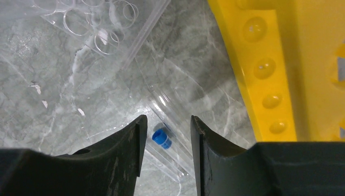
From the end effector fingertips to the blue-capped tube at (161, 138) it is 3.3 centimetres.
